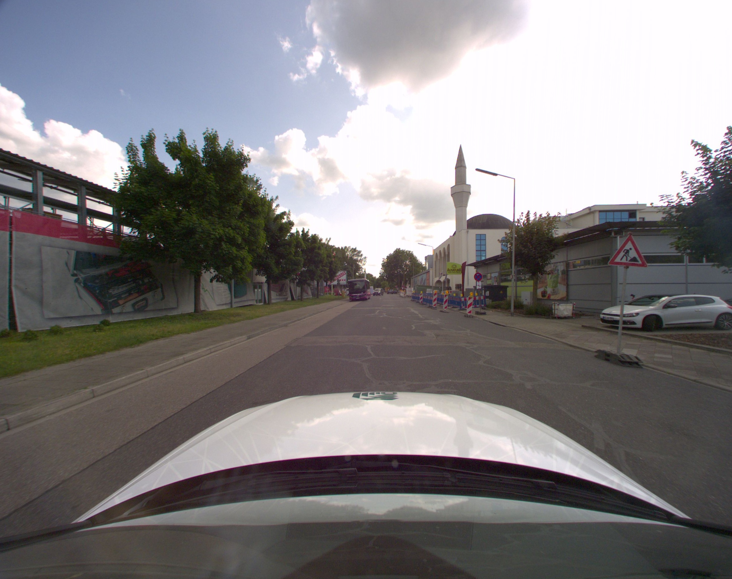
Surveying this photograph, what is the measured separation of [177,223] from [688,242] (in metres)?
20.4

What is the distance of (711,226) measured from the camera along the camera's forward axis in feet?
28.1

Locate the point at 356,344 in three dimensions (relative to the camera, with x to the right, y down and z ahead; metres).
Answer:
(-0.42, 1.57, 7.71)

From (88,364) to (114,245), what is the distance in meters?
9.13

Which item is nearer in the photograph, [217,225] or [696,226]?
[696,226]

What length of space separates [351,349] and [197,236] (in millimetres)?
8861

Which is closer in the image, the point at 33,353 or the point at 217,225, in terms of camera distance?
the point at 33,353

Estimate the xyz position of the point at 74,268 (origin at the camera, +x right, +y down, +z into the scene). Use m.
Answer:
(-11.57, -0.76, 10.69)

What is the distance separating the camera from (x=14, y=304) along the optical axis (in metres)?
9.06

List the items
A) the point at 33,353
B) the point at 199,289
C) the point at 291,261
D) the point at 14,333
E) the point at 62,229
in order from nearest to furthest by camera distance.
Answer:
the point at 33,353 < the point at 14,333 < the point at 62,229 < the point at 199,289 < the point at 291,261

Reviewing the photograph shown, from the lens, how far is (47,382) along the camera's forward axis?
4718mm

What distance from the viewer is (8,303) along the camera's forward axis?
8.90 metres

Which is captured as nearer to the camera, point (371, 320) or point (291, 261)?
point (371, 320)

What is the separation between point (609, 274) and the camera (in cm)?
1600

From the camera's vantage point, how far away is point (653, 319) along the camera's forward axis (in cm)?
1028

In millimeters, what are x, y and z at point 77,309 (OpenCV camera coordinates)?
(-11366, 846, 10598)

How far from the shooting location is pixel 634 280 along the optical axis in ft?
50.8

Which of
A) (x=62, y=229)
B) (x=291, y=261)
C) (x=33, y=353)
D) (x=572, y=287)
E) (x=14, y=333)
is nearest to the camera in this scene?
(x=33, y=353)

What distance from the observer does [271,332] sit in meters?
11.0

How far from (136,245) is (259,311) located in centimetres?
810

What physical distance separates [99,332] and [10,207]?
194 inches

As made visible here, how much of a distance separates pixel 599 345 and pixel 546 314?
8.34 meters

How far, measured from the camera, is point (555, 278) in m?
20.8
